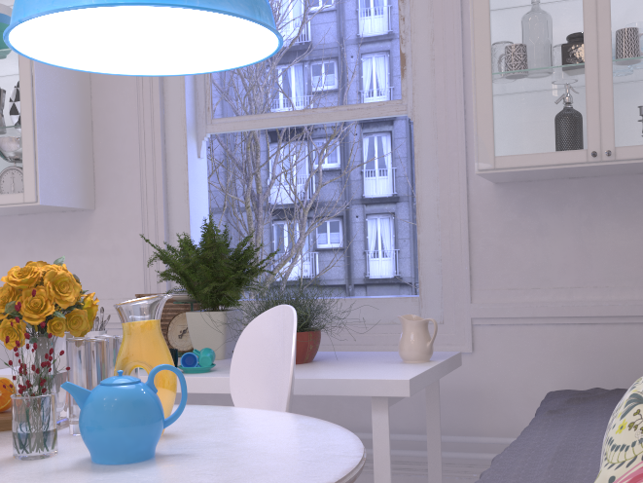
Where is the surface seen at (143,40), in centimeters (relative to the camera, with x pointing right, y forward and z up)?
(-42, 208, 48)

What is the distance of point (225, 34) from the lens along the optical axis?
2.04m

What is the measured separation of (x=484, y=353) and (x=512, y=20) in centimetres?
123

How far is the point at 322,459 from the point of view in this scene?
4.49 ft

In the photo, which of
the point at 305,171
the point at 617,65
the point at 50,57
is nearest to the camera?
the point at 50,57

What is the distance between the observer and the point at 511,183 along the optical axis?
3284mm

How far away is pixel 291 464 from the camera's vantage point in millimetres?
1335

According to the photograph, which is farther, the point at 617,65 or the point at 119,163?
the point at 119,163

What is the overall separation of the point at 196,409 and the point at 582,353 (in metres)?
1.78

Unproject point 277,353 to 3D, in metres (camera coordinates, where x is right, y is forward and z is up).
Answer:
(-0.11, 2.25, -0.29)

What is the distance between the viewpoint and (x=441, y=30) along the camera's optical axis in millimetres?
3390

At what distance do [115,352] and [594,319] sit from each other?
203 cm

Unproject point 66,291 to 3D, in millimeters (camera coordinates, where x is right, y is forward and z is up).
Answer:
(-496, 1679, -98)

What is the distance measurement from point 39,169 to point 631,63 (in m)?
2.31

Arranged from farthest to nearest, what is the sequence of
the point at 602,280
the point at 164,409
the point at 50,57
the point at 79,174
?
the point at 79,174 > the point at 602,280 > the point at 50,57 > the point at 164,409

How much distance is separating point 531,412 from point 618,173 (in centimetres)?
94

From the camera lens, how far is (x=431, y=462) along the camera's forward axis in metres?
3.04

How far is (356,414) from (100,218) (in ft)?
4.80

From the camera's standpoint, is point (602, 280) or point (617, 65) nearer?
point (617, 65)

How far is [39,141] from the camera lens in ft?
11.8

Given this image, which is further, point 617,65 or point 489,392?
point 489,392

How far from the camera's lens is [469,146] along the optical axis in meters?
3.34

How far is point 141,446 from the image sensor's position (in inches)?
54.7
